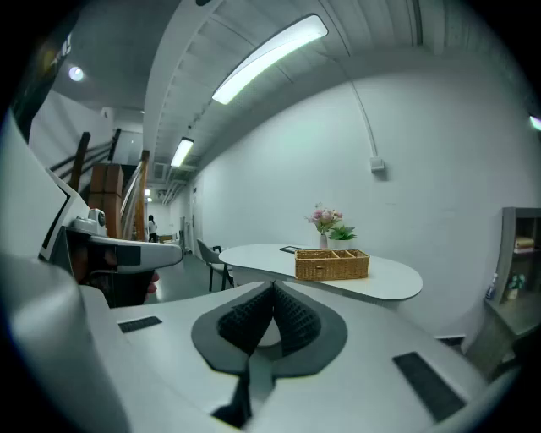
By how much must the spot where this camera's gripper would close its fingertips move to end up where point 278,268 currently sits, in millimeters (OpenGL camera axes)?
(44, -222, -540)

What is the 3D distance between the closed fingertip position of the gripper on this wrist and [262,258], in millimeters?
744

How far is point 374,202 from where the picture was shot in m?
0.772

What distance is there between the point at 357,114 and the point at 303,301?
1.377 meters

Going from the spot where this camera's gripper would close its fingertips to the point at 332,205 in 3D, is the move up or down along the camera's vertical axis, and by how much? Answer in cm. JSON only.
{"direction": "up", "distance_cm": 13.8}

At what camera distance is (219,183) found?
2143 mm

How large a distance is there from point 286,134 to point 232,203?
46.23 inches

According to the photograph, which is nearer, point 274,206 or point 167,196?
point 274,206

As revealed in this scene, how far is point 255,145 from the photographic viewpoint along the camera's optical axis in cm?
156.3

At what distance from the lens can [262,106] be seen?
1524 millimetres

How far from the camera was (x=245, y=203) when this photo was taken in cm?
165.0

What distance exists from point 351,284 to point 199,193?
3.242 meters

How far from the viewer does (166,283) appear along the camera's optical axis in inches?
62.20

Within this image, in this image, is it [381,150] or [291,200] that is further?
[291,200]

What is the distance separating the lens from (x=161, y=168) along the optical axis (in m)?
2.842

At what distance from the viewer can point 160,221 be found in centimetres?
374.8

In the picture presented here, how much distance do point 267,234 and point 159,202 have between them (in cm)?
483.7

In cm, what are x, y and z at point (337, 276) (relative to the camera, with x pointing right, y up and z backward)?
(28.6, -25.8, -48.8)

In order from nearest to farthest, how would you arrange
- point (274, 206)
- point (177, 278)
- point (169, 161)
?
point (274, 206)
point (177, 278)
point (169, 161)

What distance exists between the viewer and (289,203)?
122.6 cm

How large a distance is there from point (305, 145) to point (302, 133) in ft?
0.534

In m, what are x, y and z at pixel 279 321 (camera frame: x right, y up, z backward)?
(0.006, -0.087, -0.088)

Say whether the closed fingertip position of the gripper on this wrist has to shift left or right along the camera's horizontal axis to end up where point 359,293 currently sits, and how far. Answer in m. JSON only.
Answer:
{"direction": "right", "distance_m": 0.324}

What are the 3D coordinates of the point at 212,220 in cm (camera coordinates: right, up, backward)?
(-110.8, -7.2, -227.9)

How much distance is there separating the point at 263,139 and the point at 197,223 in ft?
8.030

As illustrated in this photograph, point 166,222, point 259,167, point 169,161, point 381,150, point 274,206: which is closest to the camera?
point 381,150

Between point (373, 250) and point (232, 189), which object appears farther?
point (232, 189)
